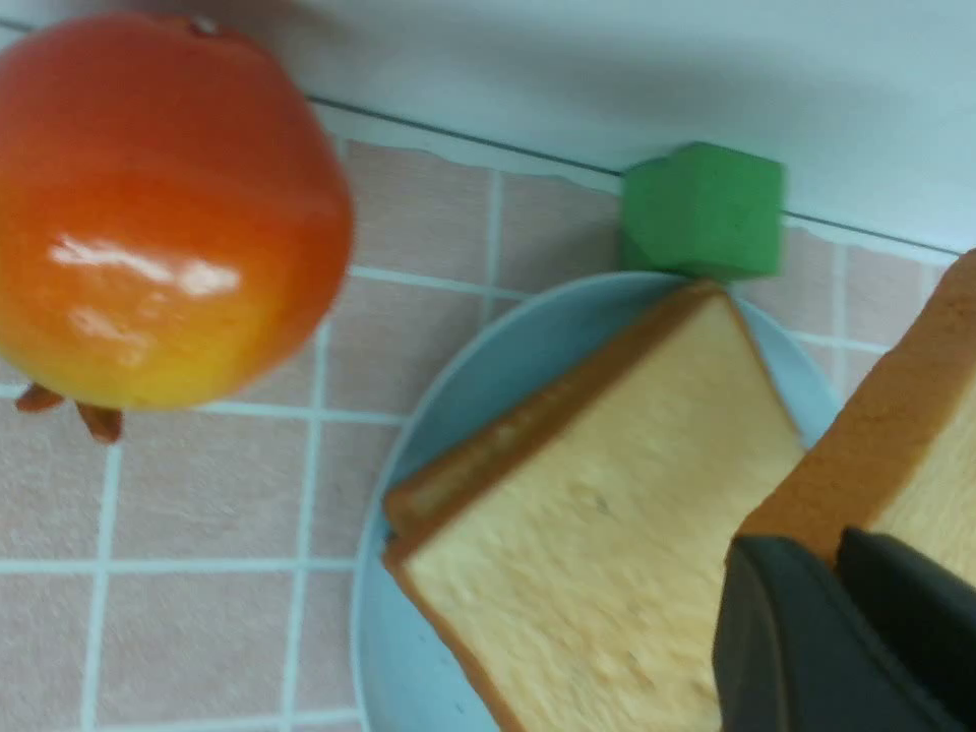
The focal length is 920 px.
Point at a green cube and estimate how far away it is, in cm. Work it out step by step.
Position in the image: (705, 208)
Edges: (619, 203), (782, 218)
Apparent size = √((782 - 619)² + (218 - 203)²) = 164 px
Actual size ≈ 5.0 cm
Distance from the camera = focal length · actual size / apparent size = 920 · 5.0 / 164 = 28.0 cm
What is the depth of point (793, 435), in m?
0.26
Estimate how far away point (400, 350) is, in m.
0.27
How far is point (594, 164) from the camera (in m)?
0.29
